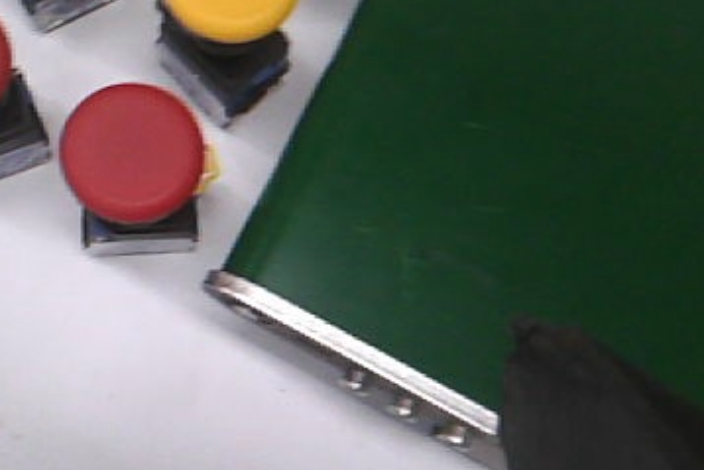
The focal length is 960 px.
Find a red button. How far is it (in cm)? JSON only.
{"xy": [132, 148], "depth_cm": 24.8}
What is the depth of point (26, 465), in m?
0.30
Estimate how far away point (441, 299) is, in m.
0.25
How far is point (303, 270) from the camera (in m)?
0.25
